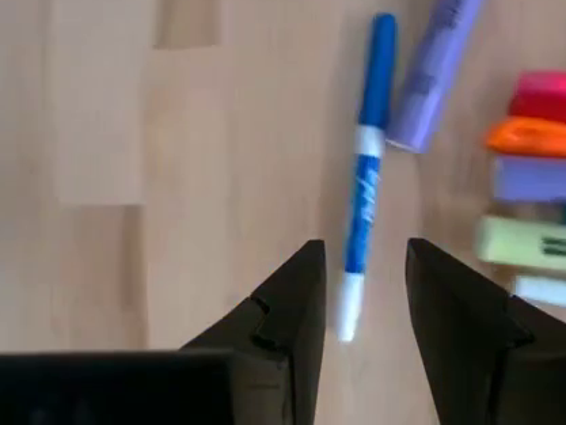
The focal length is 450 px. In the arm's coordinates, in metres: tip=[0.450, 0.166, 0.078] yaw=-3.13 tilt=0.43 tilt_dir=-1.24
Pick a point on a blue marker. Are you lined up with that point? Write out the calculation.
Blue marker: at (364, 169)
Going straight down, the gripper lands at: (380, 235)
Error right in the image ≈ -0.007 m
Error up in the image ≈ 0.028 m
Image right, in the arm's axes = (cos(yaw), sin(yaw)) = (cos(-3.13), sin(-3.13)) = (-1.000, -0.012)
Image up, in the arm's axes = (-sin(yaw), cos(yaw)) = (0.012, -1.000)
Move = error right * image right + error up * image up = -0.007 * (-1.000, -0.012) + 0.028 * (0.012, -1.000) = (0.007, -0.028) m
Goal = tip + move = (0.450, 0.166) + (0.007, -0.028) = (0.457, 0.138) m
Length of the move = sqrt(0.007^2 + (-0.028)^2) = 0.029 m
Lined up (within 0.02 m)? 0.029 >= 0.02, so no
